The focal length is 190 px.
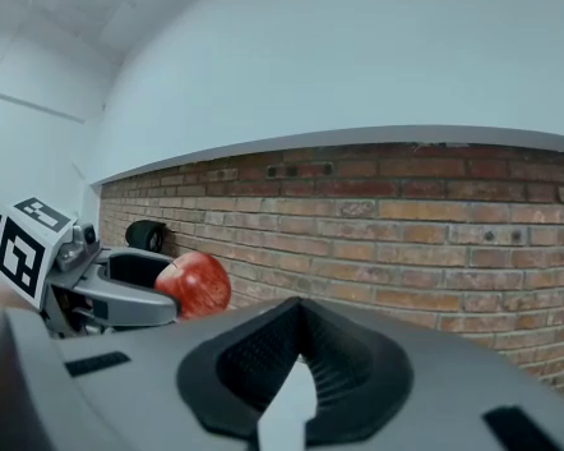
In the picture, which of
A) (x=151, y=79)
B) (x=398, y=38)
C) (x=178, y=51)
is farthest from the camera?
(x=151, y=79)

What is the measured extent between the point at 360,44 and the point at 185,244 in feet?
3.136

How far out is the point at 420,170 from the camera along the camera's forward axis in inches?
15.89

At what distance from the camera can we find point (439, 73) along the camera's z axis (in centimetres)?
25.9

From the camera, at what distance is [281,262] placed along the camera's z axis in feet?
1.973

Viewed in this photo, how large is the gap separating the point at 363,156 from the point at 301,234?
0.934 ft

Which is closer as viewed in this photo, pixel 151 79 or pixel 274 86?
pixel 274 86

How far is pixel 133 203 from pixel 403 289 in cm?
150.9

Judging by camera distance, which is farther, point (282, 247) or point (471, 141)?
point (282, 247)

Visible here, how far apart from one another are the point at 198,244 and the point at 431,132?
0.865 meters

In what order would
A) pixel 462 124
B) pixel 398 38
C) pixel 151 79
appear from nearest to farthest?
1. pixel 462 124
2. pixel 398 38
3. pixel 151 79

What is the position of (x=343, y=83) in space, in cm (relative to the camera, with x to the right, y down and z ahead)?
(13.6, -33.1, 36.6)

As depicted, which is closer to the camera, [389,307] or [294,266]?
[389,307]

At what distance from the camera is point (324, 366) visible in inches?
3.54

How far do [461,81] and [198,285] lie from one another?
582 millimetres

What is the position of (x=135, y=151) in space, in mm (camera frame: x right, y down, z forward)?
(-767, -360, 856)

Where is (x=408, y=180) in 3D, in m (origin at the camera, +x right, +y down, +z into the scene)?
(0.323, -0.111, 0.420)

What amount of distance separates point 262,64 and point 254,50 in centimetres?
9.3

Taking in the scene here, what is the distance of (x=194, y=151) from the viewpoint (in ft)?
1.969

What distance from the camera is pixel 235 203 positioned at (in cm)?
69.2

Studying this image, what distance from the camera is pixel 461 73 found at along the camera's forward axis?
0.234m

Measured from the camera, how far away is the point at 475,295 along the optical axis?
33.3cm

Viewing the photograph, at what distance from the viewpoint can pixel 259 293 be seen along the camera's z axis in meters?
0.640
